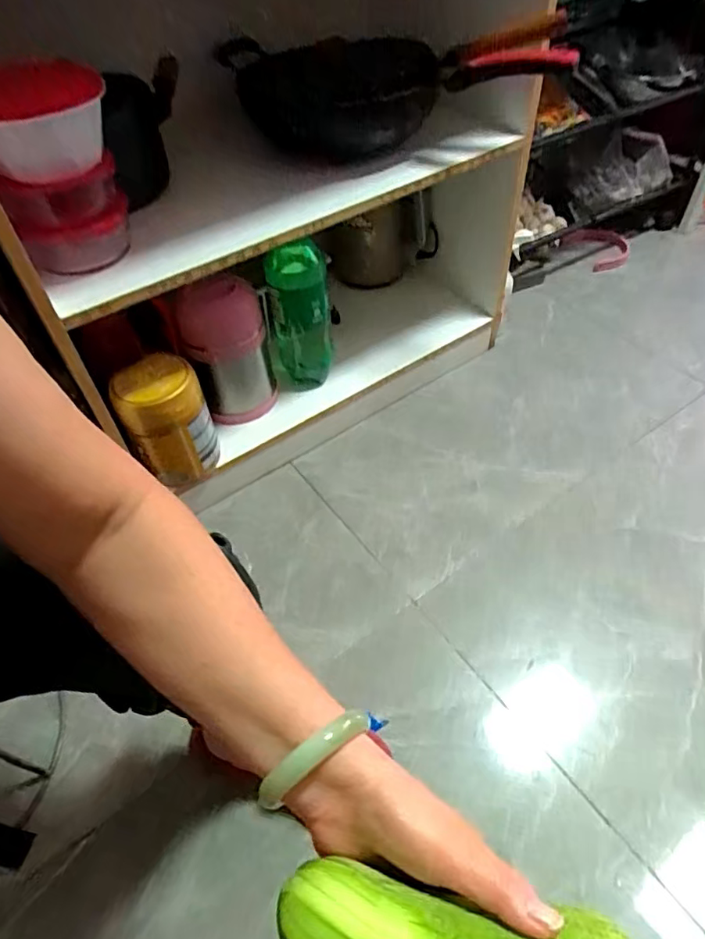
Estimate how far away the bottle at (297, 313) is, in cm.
103.2
